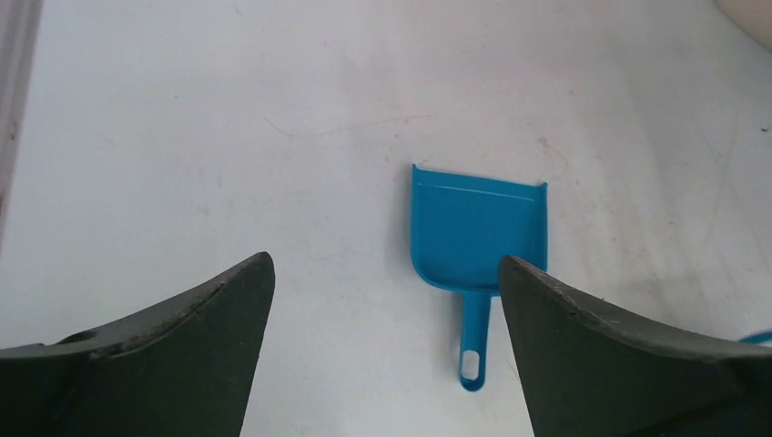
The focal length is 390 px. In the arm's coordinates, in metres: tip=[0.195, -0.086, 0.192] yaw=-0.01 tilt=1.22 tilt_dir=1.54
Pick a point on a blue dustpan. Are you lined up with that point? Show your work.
Blue dustpan: pixel (478, 218)
Going straight down, the gripper lands at: (378, 316)
Offset right in the image ≈ 0.091 m
Offset up in the image ≈ 0.086 m
Image right, in the arm's axes = (cos(yaw), sin(yaw)) = (cos(-0.01), sin(-0.01)) = (1.000, -0.010)
Image up, in the arm's axes = (-sin(yaw), cos(yaw)) = (0.010, 1.000)
Move = offset right · image right + offset up · image up = 0.091 · (1.000, -0.010) + 0.086 · (0.010, 1.000) = (0.092, 0.085) m
Target = tip + move = (0.195, -0.086) + (0.092, 0.085) = (0.287, -0.001) m
Length of the move = √(0.092² + 0.085²) = 0.125 m
Lined up (within 0.02 m)? 0.125 ≥ 0.02, so no
